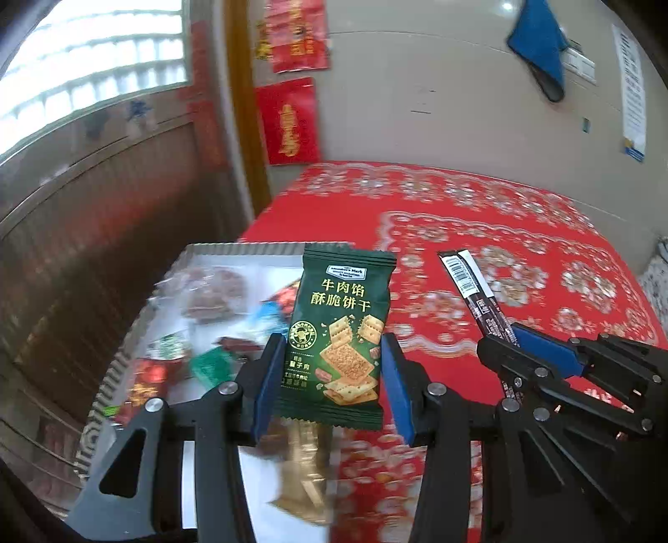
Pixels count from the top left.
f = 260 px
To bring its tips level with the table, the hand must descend 9cm.
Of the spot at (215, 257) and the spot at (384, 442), the spot at (384, 442) is lower.
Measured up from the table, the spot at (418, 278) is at 0cm.
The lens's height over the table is 21cm.
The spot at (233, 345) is 3cm above the table.
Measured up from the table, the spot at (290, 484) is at 2cm.
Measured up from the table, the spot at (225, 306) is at 3cm.
